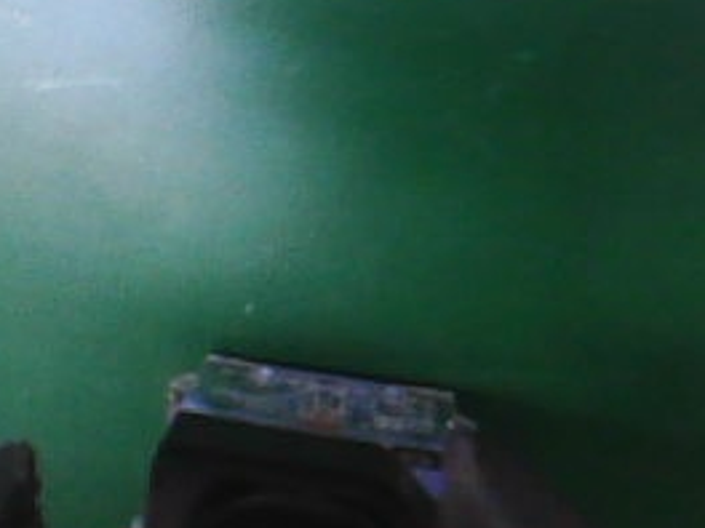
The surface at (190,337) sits 16.7 cm from the camera.
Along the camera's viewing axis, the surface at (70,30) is 16.0 cm out.
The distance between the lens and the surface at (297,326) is 16.7 cm.
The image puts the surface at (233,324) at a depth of 16.7 cm.
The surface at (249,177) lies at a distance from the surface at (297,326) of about 2.0 cm.
